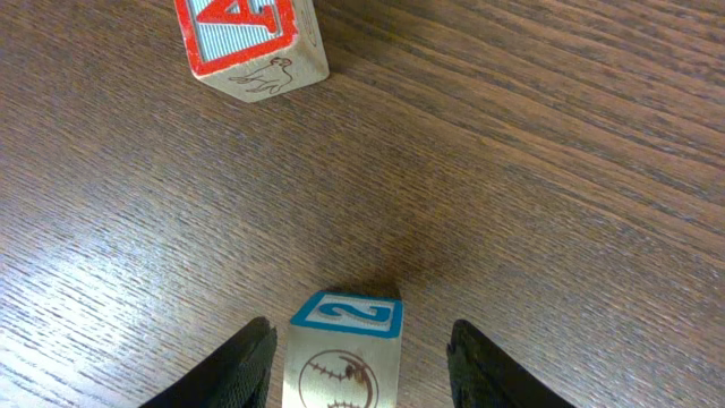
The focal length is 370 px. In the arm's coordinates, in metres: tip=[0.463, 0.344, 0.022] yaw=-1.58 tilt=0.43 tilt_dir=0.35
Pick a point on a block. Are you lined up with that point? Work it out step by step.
Block: at (346, 326)
Where the gripper would land: (358, 337)
Offset right in the image ~ -0.003 m
Offset up in the image ~ 0.002 m
Image right, in the arm's axes = (cos(yaw), sin(yaw)) = (cos(-1.58), sin(-1.58)) = (-0.009, -1.000)
Image up, in the arm's axes = (-sin(yaw), cos(yaw)) = (1.000, -0.009)
Move = offset right * image right + offset up * image up = -0.003 * (-0.009, -1.000) + 0.002 * (1.000, -0.009) = (0.002, 0.003) m
New position = tip + move = (0.463, 0.344) + (0.002, 0.003) = (0.465, 0.347) m
Length of the move = sqrt(0.002**2 + 0.003**2) = 0.004 m
Lined up (within 0.02 m)? 0.004 < 0.02, so yes
